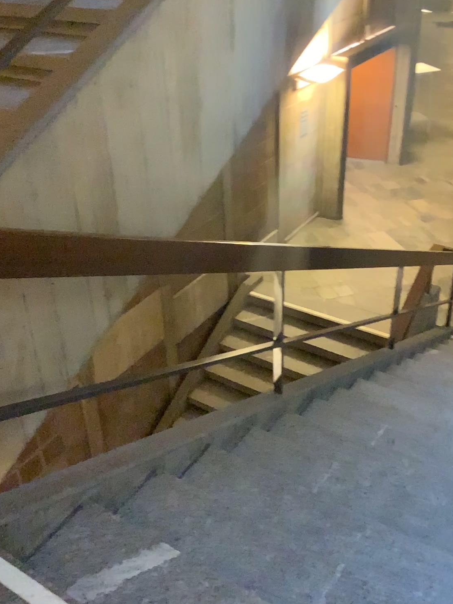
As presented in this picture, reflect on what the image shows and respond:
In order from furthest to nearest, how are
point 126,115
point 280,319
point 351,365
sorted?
point 351,365 → point 280,319 → point 126,115

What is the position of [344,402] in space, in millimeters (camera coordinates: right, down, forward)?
(667, 561, 3720)

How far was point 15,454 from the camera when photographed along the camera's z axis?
80.6 inches

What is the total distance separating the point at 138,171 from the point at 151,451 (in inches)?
38.6

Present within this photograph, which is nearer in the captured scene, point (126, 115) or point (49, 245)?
point (49, 245)

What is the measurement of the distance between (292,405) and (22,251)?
6.86 feet

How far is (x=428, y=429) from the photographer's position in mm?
3494

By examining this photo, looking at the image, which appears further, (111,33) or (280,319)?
(280,319)

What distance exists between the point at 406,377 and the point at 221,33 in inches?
112

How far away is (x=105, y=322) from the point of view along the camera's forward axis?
2229mm

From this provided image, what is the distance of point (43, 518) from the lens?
6.27ft

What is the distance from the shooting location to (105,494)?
6.86 feet

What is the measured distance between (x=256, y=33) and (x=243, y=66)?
0.15 metres

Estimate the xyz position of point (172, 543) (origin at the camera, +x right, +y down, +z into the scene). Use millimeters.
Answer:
(-162, 726, 2022)

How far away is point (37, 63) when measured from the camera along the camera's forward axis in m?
2.79

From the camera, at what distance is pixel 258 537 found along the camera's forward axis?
2133mm

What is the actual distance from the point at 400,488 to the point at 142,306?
132cm

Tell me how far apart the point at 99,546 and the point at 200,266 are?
0.92 meters

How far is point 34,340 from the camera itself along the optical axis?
1.97 m

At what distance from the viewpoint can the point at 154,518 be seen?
212cm

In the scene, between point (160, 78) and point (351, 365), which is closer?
point (160, 78)

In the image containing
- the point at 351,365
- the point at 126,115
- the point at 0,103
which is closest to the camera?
the point at 126,115

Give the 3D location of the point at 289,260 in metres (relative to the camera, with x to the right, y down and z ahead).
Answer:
(0.27, -0.18, 2.77)
